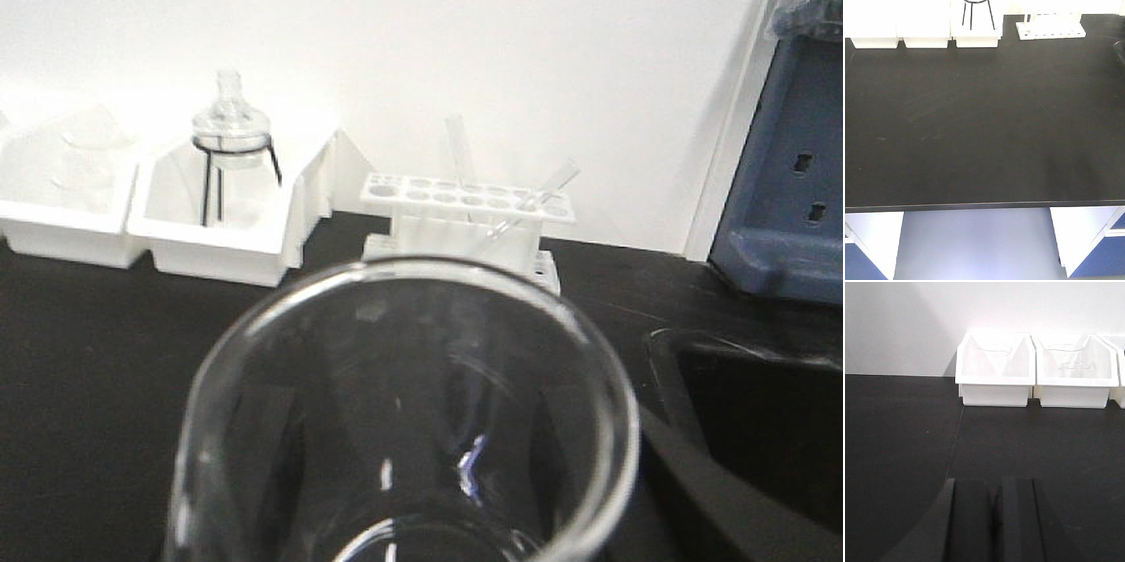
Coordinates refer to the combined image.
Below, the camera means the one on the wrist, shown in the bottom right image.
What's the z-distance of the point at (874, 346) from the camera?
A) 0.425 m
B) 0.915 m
B)
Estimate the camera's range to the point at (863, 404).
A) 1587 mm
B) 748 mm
B)
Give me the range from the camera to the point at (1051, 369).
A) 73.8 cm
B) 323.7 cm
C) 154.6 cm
A)
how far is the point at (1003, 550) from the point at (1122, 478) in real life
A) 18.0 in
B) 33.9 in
A)
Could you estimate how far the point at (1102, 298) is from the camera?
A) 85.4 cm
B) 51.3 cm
A)
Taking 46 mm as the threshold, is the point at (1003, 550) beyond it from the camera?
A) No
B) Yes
B)
